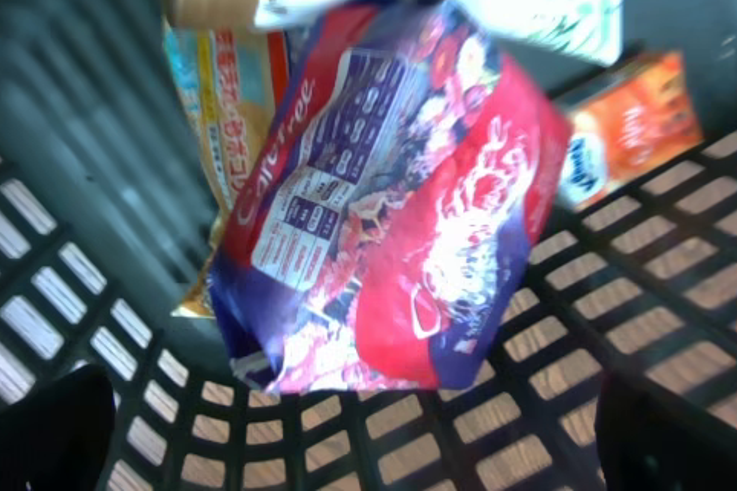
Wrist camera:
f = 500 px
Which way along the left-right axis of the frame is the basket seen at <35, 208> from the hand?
left
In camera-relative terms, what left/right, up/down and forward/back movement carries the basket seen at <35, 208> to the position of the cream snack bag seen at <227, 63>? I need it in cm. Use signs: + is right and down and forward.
[9.2, -5.5, -3.0]
